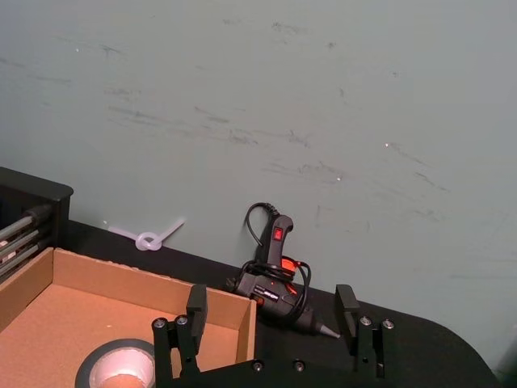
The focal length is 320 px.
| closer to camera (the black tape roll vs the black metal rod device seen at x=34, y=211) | The black tape roll. |
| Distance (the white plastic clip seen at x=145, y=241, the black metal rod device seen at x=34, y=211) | 13.9 centimeters. |
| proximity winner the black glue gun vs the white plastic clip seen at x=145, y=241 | The black glue gun. |
